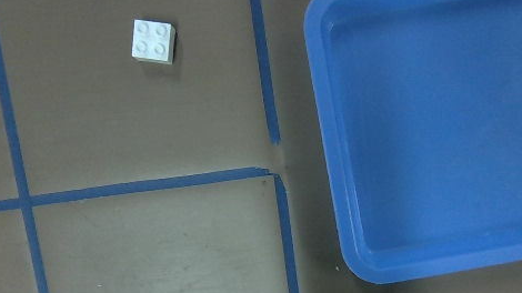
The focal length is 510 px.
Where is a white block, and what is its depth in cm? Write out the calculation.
Position in the image: (153, 37)
Edges: (132, 40), (173, 43)
Apparent size = √((173 − 132)² + (43 − 40)²) = 41 px
True size ≈ 3.6 cm
Depth = focal length × true size / apparent size = 510 × 3.6 / 41 = 44.8 cm
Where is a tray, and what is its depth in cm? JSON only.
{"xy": [480, 81], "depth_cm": 47.9}
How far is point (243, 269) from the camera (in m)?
0.499
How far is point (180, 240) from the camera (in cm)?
49.3
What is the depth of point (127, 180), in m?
0.485
